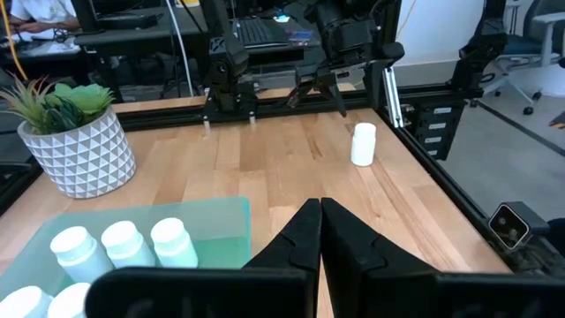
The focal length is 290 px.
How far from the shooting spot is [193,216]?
37.0 centimetres

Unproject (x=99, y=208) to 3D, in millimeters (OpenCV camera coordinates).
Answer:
(-301, 74, 459)

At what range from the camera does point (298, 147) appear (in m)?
0.58

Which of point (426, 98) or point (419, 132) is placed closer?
point (426, 98)

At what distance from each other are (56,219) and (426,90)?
2.601 feet

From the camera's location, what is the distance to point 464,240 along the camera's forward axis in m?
0.38

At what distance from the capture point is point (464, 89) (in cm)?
70.6

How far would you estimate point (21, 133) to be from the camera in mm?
416

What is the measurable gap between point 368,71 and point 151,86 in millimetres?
2504

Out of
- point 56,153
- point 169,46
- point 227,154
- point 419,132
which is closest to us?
point 56,153

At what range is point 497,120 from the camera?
2.30 meters

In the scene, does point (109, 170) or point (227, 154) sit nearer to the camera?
point (109, 170)

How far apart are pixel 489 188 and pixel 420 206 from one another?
5.157 feet

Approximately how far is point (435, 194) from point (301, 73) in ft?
0.95

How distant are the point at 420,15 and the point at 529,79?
1.19 meters

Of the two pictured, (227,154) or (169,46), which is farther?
(169,46)

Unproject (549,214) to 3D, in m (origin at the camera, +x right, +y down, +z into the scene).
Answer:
(1.384, 0.273, 1.482)

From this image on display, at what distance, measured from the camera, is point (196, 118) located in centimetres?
67.0

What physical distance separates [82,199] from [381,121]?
612 mm

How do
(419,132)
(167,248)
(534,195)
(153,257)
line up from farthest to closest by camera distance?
(534,195), (419,132), (153,257), (167,248)

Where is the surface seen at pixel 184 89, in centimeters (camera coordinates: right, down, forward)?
(-33.7, -24.3, 95.9)

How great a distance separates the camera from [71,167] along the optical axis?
43.7 cm

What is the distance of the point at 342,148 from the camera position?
0.57 meters
